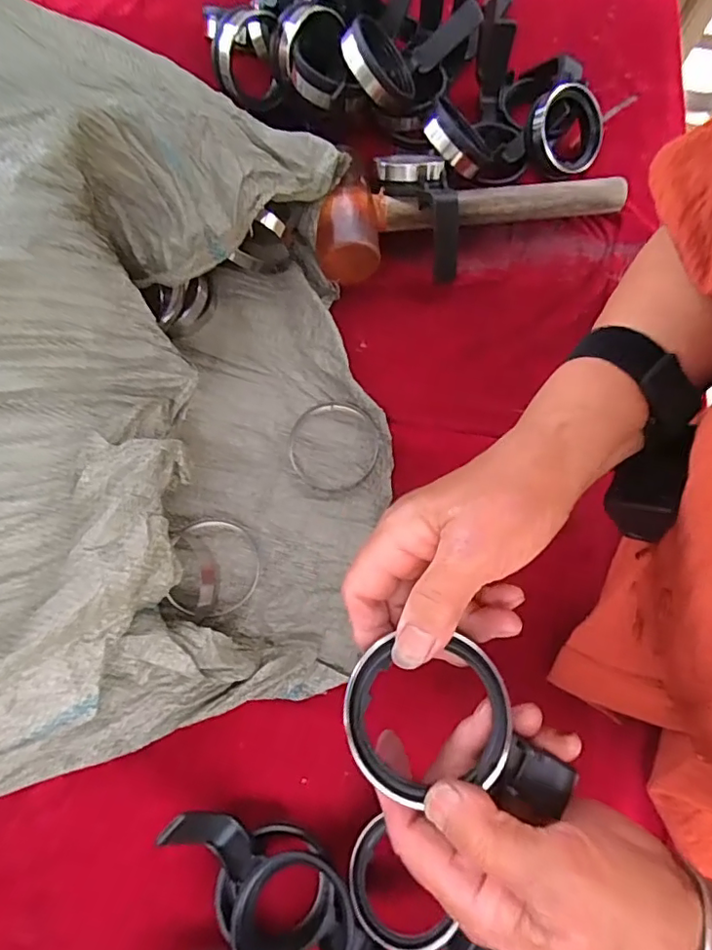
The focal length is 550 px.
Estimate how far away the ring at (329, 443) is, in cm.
44.5
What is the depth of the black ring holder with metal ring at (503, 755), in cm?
23.6
